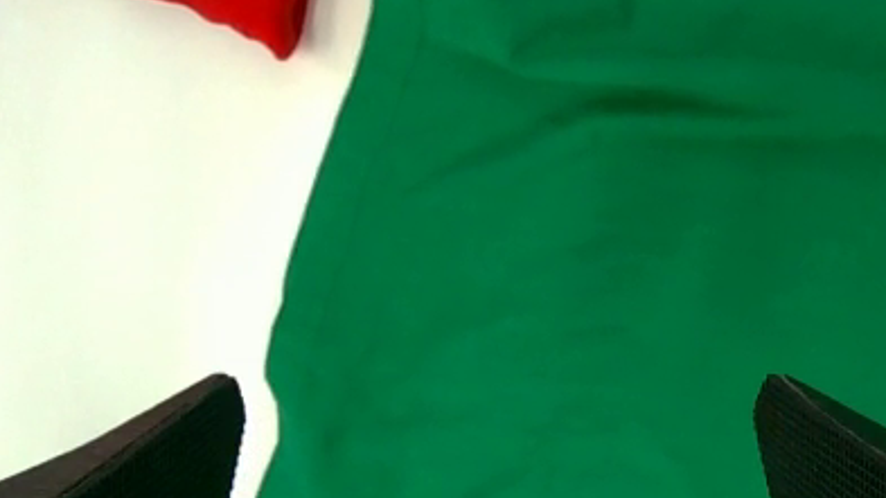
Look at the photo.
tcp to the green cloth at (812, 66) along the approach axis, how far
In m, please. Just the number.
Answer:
0.162
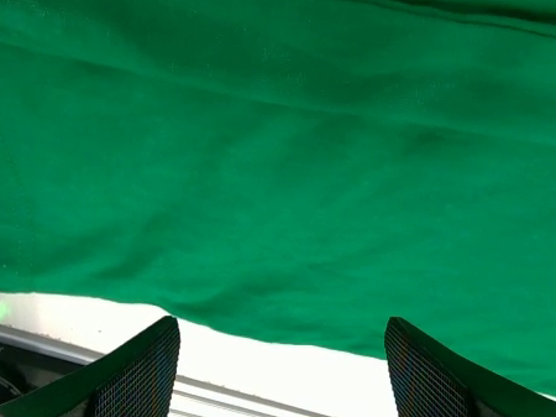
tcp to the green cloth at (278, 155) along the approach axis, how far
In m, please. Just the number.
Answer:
0.064
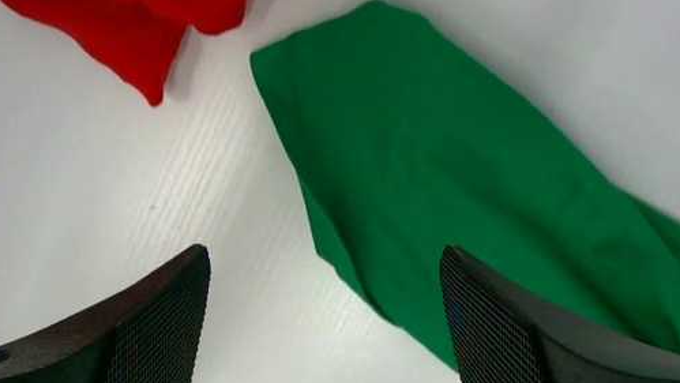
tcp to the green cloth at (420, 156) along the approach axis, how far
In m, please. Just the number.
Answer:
0.122
